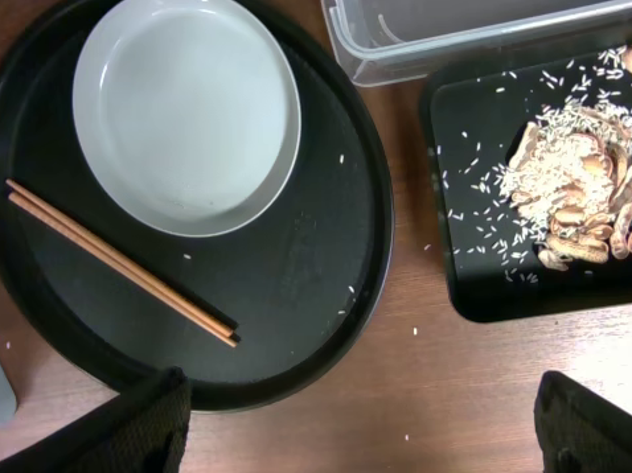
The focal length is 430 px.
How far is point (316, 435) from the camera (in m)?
0.409
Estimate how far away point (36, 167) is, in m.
0.379
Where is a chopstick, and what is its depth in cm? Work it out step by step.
Location: (29, 202)
Edge pixels: (13, 192), (229, 335)
Span in the image = sqrt((229 - 13)^2 + (335 - 192)^2) = 259 px
True span ≈ 23.4 cm
Depth = focal length * true span / span in the image = 430 * 23.4 / 259 = 38.8 cm
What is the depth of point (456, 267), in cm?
35.3
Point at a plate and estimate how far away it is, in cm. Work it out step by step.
Location: (188, 118)
Edge pixels: (74, 116), (299, 116)
Span in the image = 299 - 74 = 225 px
True span ≈ 18.4 cm
Depth = focal length * true span / span in the image = 430 * 18.4 / 225 = 35.2 cm
